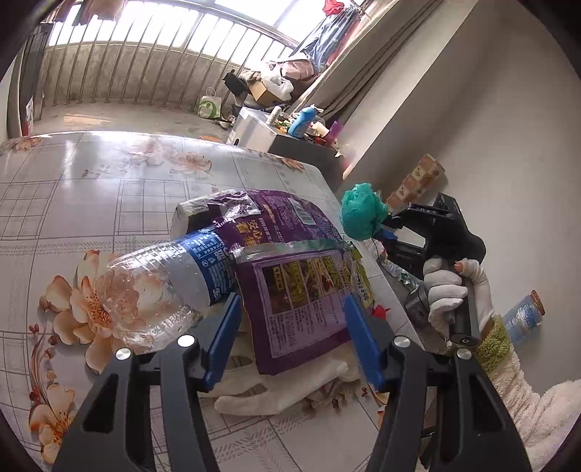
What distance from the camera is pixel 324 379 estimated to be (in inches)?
6.66

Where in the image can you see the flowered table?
[91, 189]

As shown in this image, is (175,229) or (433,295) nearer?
(175,229)

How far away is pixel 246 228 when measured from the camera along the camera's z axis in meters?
0.174

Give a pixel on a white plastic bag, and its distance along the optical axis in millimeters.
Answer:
(291,392), 157 millimeters

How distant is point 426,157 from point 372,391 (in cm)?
158.1

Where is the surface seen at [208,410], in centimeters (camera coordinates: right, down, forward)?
(-6.2, 12.5, 12.5)

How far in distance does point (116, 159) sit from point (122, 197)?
91 mm

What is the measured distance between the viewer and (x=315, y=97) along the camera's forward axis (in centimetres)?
120.6

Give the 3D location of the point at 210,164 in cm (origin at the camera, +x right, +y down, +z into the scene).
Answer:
(-13.4, -13.3, 34.1)

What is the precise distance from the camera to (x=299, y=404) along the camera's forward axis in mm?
161

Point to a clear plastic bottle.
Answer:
[145,287]

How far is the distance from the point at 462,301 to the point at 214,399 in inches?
10.55

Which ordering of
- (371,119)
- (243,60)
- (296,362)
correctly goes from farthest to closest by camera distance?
1. (243,60)
2. (371,119)
3. (296,362)

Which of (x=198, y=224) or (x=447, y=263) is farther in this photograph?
(x=447, y=263)

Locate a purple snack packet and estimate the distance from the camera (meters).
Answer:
(291, 261), 0.174 meters

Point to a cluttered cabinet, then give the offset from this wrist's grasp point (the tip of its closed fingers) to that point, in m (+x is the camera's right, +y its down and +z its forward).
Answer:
(295, 147), offset (0.025, -0.522, 0.929)

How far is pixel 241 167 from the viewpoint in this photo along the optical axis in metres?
0.384

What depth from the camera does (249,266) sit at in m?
0.154

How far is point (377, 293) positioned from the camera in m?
0.338

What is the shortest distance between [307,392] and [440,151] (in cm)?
188.8

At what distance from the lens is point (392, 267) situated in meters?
1.408
